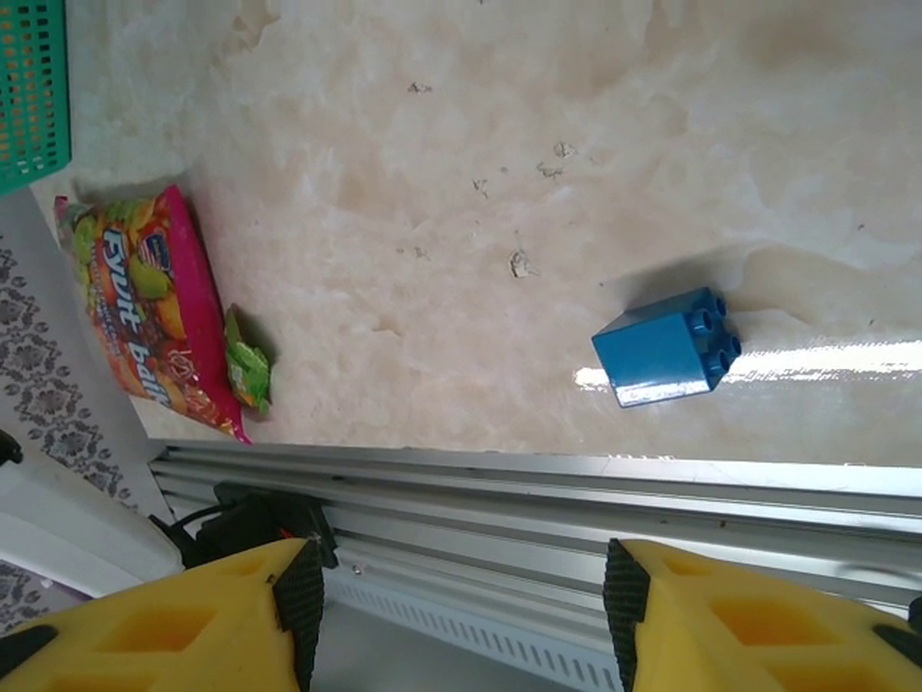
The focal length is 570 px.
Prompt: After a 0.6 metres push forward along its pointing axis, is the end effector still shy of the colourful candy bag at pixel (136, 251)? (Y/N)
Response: N.

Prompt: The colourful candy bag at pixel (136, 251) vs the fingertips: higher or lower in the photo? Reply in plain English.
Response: The colourful candy bag at pixel (136, 251) is higher in the photo.

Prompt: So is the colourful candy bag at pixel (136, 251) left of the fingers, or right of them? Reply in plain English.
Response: Relative to my fingers, the colourful candy bag at pixel (136, 251) is on my left.

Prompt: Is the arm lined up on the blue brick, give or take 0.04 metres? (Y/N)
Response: N.

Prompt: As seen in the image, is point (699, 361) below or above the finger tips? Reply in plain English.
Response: Point (699, 361) appears above the finger tips in the image.

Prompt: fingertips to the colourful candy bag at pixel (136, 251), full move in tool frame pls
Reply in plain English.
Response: The TCP reaches the colourful candy bag at pixel (136, 251) after a tool-frame translation of 0.255 metres to the left, 0.049 metres down and 0.366 metres forward.

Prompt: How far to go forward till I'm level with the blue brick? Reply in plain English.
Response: Along the gripper's pointing direction, the blue brick lies ahead of the fingertips by 0.115 metres.

